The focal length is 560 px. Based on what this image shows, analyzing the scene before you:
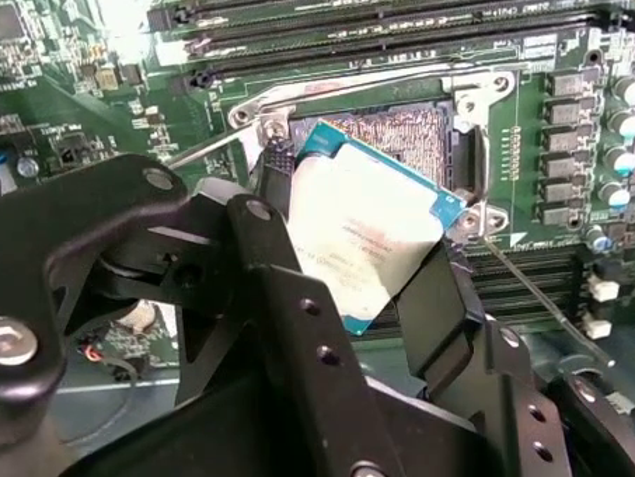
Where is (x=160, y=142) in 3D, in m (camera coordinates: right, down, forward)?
(-0.060, -0.036, 0.212)

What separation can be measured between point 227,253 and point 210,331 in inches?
0.64

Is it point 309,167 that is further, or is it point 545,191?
point 545,191

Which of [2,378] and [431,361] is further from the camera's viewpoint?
[431,361]

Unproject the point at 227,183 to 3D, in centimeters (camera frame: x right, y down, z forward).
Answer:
(-2.0, -1.2, 12.5)

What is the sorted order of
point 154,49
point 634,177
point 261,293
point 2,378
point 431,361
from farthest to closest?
1. point 634,177
2. point 154,49
3. point 431,361
4. point 261,293
5. point 2,378

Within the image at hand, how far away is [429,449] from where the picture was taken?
0.080 m

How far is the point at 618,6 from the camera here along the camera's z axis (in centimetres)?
17.6

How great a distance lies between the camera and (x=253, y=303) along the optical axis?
0.087m

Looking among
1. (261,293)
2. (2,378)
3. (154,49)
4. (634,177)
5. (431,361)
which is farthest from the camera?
(634,177)

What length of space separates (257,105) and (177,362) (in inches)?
5.35

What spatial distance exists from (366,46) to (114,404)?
19.3 centimetres

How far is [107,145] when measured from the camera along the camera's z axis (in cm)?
21.3

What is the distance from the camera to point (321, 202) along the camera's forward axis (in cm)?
14.1

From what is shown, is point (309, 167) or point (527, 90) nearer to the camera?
point (309, 167)

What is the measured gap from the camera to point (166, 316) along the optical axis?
25.3cm

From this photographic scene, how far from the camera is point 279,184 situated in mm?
127

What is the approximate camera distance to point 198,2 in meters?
0.181

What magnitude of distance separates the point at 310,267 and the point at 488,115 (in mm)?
99

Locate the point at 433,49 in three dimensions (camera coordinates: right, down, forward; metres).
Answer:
(0.040, -0.064, 0.192)

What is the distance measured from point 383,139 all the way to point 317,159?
3.05 inches

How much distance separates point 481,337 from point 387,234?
0.129ft

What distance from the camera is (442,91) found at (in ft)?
0.657
